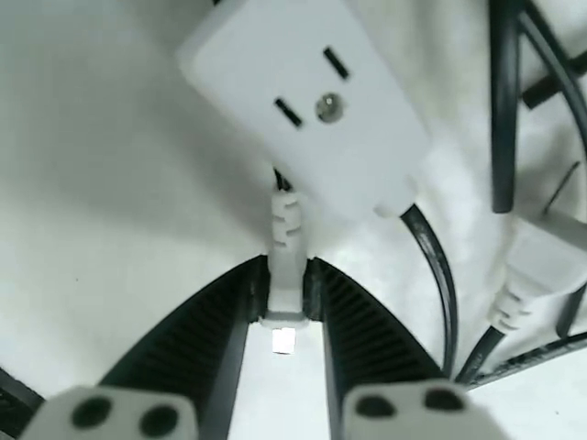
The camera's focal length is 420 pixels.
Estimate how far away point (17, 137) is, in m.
0.113
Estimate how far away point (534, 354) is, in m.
0.144
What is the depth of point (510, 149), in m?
0.102
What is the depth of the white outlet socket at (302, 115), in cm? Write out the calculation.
Physical span ≈ 2.7 cm
Edge pixels: (265, 154), (371, 46)
Apparent span = √((371 − 265)² + (154 − 46)²) = 151 px
Distance from the camera = focal length × physical span ÷ apparent span = 420 × 2.7 ÷ 151 = 7.5 cm
